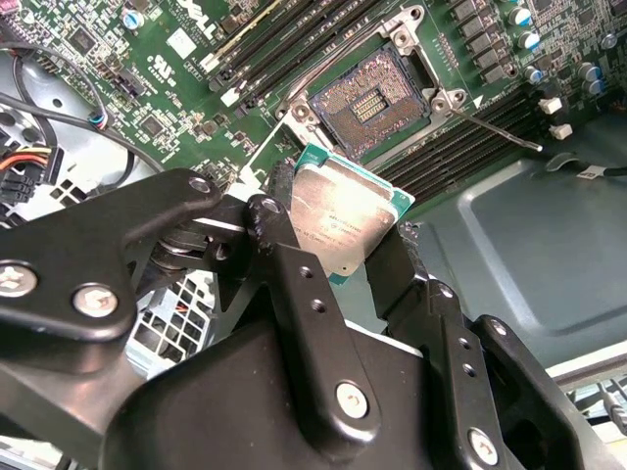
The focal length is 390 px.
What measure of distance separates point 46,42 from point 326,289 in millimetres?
241

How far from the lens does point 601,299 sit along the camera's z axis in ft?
0.58

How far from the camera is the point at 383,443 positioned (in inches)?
2.61

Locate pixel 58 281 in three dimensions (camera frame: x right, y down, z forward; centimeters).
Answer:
(-4.1, 0.8, 6.2)

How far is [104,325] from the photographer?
0.196 feet

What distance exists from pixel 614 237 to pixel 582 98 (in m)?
0.10

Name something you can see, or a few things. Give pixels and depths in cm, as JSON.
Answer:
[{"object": "small silver-grey square cpu", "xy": [343, 218], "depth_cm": 14.6}]

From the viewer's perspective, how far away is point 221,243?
11.3cm

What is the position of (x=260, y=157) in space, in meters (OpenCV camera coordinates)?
(-0.035, -0.052, 0.264)

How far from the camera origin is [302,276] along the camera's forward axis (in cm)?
8.8

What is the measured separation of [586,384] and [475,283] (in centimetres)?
7.3

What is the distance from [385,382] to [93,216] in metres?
0.07

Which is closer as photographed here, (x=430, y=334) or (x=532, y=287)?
(x=430, y=334)

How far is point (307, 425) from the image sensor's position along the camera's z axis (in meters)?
0.06

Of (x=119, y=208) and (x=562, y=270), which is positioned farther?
(x=562, y=270)

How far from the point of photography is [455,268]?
0.768ft

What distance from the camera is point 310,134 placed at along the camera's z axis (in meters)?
0.24

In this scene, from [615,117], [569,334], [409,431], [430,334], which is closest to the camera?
[409,431]
